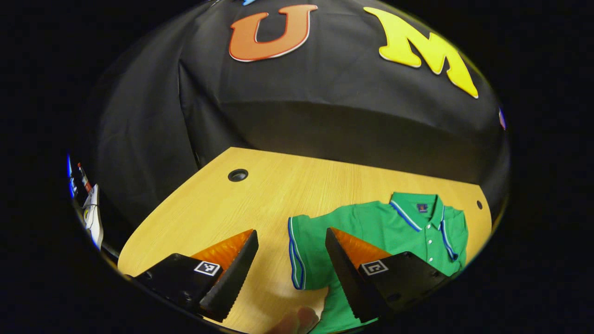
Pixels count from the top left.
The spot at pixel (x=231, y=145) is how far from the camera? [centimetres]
51 cm
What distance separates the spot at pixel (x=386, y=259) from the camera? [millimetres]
68 mm
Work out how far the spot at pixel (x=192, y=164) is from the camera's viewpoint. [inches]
21 in
